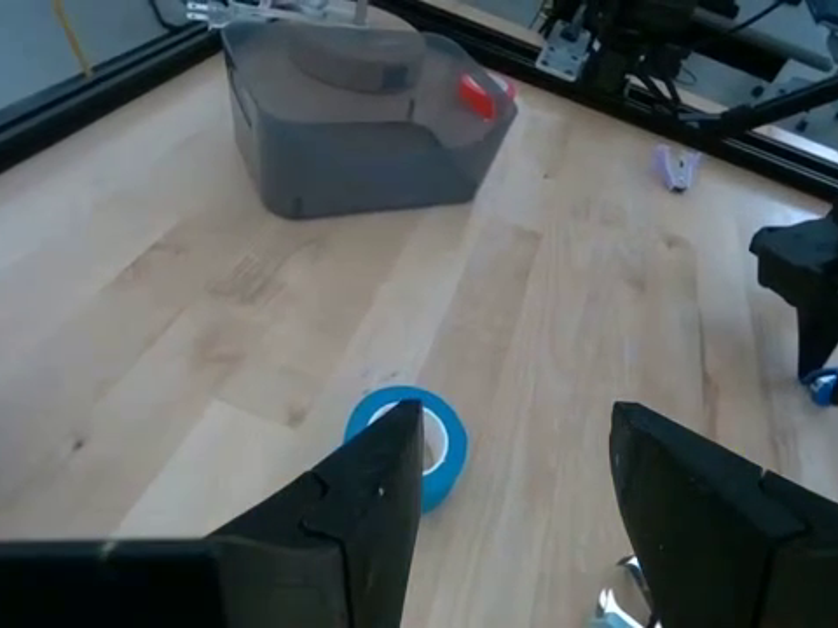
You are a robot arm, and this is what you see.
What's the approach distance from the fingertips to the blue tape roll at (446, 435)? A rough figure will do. I'd say 16 cm.
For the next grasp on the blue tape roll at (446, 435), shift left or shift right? The answer is left.
